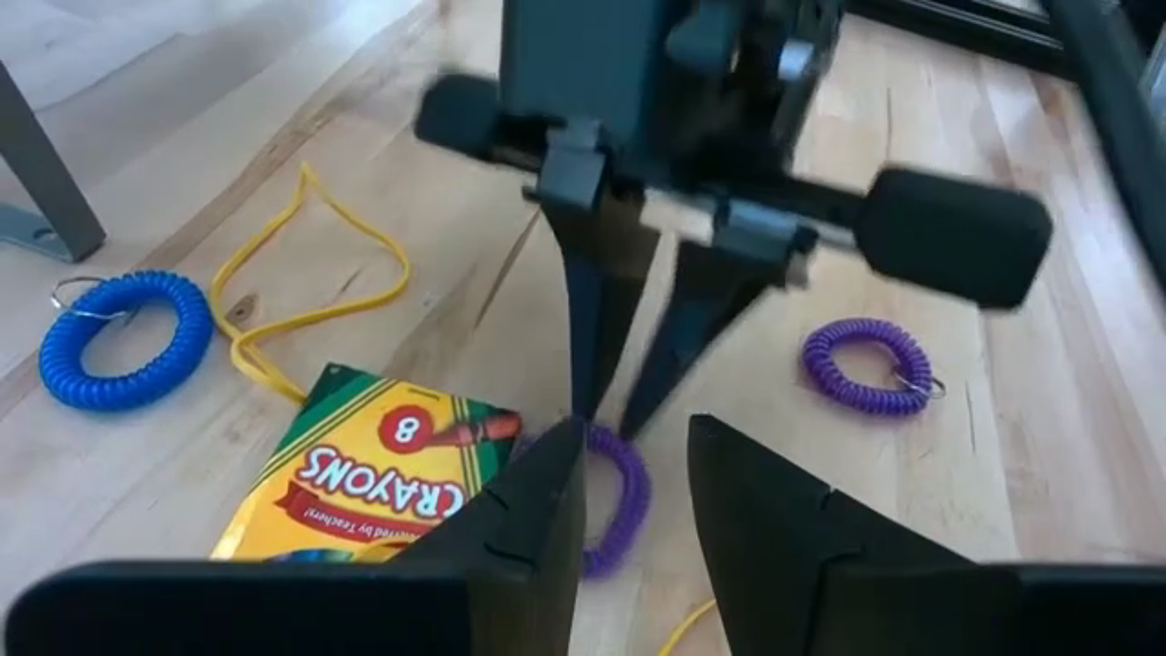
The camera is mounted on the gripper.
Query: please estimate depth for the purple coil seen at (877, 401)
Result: Approx. 238mm.
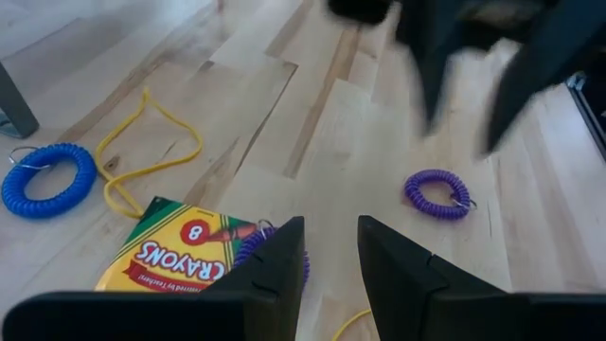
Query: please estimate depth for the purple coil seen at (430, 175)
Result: Approx. 266mm.
